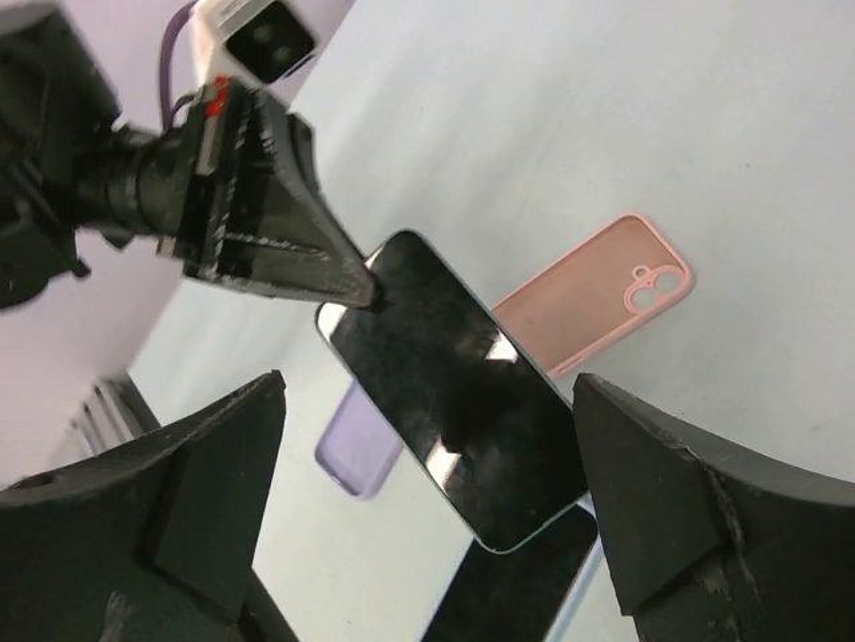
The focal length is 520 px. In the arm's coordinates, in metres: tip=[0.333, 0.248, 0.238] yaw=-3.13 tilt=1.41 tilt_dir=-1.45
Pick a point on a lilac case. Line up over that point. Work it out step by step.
Lilac case: pixel (357, 451)
Going straight down, the gripper lands at: (556, 453)
Error right in the picture ≈ -0.218 m
Error up in the picture ≈ 0.058 m
Picture right, in the arm's axes = (cos(yaw), sin(yaw)) = (cos(-3.13), sin(-3.13)) = (-1.000, -0.012)
Picture up, in the arm's axes = (-sin(yaw), cos(yaw)) = (0.012, -1.000)
Move = error right × picture right + error up × picture up = -0.218 × (-1.000, -0.012) + 0.058 × (0.012, -1.000) = (0.219, -0.055) m
New position = tip + move = (0.333, 0.248) + (0.219, -0.055) = (0.552, 0.193) m
Length of the move = √(0.219² + (-0.055)²) = 0.226 m
Already lined up (within 0.02 m)? 0.226 ≥ 0.02, so no
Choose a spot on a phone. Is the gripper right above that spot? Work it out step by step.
Phone: pixel (461, 393)
Going straight down, the gripper lands at: (556, 453)
Error right in the picture ≈ -0.034 m
Error up in the picture ≈ 0.028 m
Picture right, in the arm's axes = (cos(yaw), sin(yaw)) = (cos(-3.13), sin(-3.13)) = (-1.000, -0.012)
Picture up, in the arm's axes = (-sin(yaw), cos(yaw)) = (0.012, -1.000)
Move = error right × picture right + error up × picture up = -0.034 × (-1.000, -0.012) + 0.028 × (0.012, -1.000) = (0.034, -0.028) m
New position = tip + move = (0.333, 0.248) + (0.034, -0.028) = (0.367, 0.220) m
Length of the move = √(0.034² + (-0.028)²) = 0.044 m
Lined up (within 0.02 m)? 0.044 ≥ 0.02, so no
